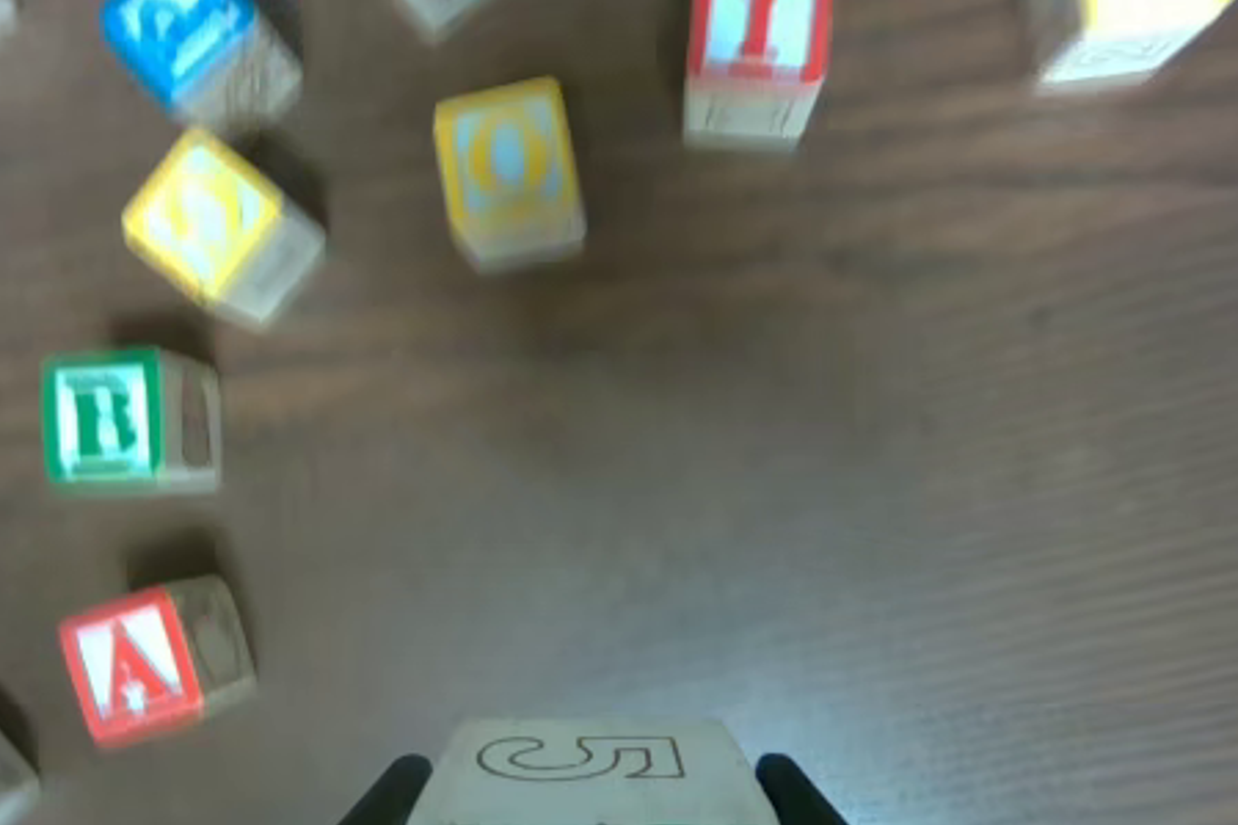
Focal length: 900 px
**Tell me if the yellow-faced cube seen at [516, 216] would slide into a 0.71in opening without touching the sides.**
nope

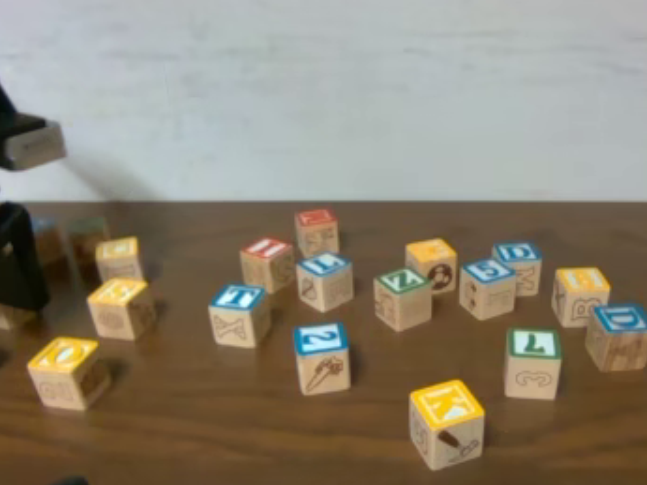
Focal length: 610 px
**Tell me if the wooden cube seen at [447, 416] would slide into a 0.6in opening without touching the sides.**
nope

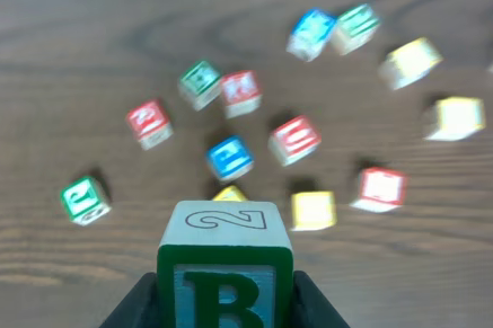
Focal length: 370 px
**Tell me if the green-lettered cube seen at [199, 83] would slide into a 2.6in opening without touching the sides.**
yep

